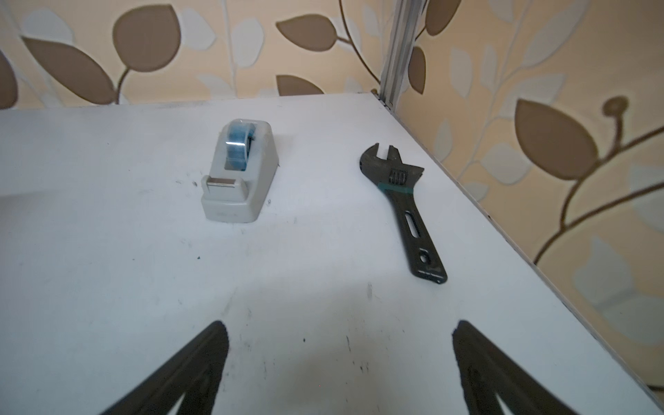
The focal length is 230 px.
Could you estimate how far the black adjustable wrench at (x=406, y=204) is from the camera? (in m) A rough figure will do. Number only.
0.29
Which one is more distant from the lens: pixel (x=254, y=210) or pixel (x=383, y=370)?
pixel (x=254, y=210)
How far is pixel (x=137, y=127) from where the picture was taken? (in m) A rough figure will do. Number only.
0.37
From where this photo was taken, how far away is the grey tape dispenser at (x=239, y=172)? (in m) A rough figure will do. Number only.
0.25
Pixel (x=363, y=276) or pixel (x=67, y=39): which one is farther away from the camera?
pixel (x=67, y=39)
